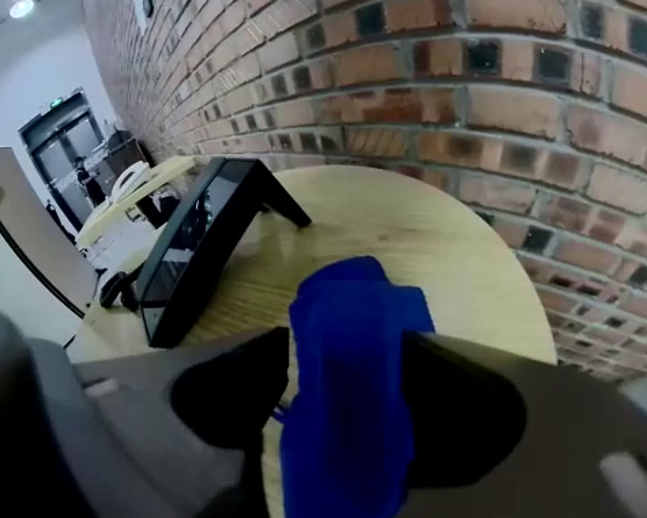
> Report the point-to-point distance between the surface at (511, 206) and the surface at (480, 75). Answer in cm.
18.6 cm
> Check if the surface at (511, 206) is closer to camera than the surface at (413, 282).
no
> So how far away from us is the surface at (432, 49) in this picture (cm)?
14.6 cm
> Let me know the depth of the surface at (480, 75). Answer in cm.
13.7 cm
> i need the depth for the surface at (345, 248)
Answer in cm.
20.9 cm
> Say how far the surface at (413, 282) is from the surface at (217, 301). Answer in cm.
18.6 cm
